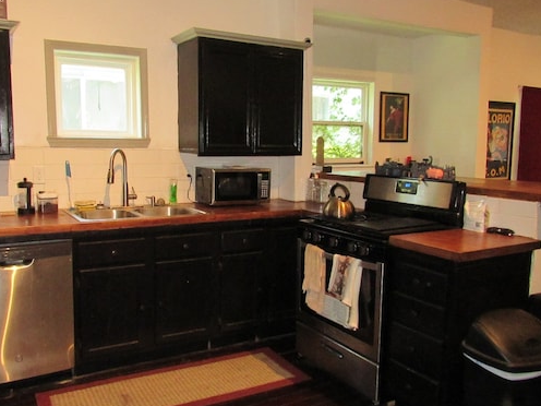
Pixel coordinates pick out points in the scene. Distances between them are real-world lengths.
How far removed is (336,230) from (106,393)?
1.67 metres

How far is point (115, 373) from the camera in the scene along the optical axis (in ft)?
9.89

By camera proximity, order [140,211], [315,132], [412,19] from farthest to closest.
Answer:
[315,132], [412,19], [140,211]

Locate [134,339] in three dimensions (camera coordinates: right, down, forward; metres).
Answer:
(-0.88, 0.89, 3.08)

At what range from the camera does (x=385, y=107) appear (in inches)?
221

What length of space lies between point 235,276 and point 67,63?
2.00 meters

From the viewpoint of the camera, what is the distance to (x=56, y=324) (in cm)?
282

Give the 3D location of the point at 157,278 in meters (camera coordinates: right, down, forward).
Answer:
(-0.74, 0.50, 3.12)

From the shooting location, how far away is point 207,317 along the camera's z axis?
10.9ft

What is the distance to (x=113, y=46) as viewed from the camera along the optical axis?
3.54m

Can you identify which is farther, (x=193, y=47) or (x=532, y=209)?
(x=193, y=47)

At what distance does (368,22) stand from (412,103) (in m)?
1.53

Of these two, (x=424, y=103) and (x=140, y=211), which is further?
(x=424, y=103)

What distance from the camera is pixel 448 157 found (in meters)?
5.48

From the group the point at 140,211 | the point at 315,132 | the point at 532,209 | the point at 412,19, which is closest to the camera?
the point at 532,209

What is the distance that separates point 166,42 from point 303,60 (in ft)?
3.70

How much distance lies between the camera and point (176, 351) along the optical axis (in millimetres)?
3289

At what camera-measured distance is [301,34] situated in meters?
3.99

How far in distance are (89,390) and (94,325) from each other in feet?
1.23

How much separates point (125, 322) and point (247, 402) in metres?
0.93

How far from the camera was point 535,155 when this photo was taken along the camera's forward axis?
242 inches

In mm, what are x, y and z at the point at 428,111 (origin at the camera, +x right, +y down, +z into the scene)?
(1833, -1063, 5682)

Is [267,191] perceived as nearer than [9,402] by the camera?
No
